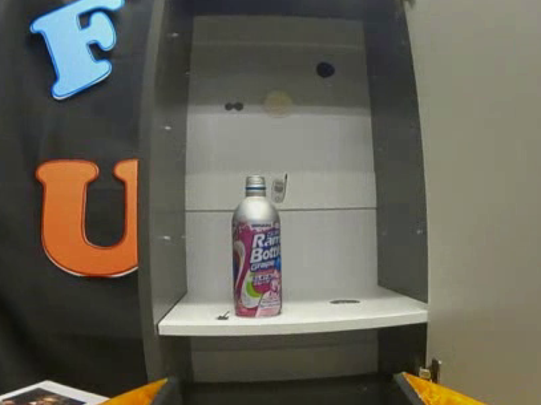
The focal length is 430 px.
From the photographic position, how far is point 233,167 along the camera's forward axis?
0.747 m

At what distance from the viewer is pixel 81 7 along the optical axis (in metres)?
0.999

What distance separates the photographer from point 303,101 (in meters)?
0.786

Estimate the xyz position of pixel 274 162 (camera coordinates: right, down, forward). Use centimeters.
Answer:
(0.7, -8.1, 75.7)

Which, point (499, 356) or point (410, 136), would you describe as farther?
point (410, 136)

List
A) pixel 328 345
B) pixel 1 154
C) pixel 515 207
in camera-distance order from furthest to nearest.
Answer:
pixel 1 154 → pixel 328 345 → pixel 515 207

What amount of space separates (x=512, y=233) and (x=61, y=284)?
0.856 meters

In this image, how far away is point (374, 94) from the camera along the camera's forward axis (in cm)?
75.3

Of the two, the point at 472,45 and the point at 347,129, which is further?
the point at 347,129

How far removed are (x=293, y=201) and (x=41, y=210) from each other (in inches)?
22.33

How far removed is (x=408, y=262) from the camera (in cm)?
59.0

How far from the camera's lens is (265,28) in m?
0.795

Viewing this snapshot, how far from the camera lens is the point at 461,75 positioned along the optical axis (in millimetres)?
407

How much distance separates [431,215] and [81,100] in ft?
2.816

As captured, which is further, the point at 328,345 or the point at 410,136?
the point at 328,345

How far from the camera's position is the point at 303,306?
23.54 inches

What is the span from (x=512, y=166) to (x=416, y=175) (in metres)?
0.214

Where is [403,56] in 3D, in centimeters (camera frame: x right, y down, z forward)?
(19.2, -24.3, 56.7)

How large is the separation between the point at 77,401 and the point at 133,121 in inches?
27.22

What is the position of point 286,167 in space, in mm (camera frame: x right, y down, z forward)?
(28, -70, 759)

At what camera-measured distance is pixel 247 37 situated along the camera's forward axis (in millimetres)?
792

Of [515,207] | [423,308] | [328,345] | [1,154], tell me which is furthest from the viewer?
[1,154]

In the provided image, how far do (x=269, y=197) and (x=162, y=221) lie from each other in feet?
0.795
